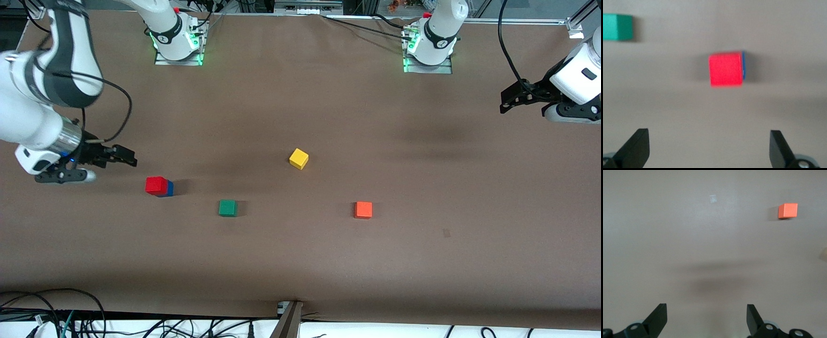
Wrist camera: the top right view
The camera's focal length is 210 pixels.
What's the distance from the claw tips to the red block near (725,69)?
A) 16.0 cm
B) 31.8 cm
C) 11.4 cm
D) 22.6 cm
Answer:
A)
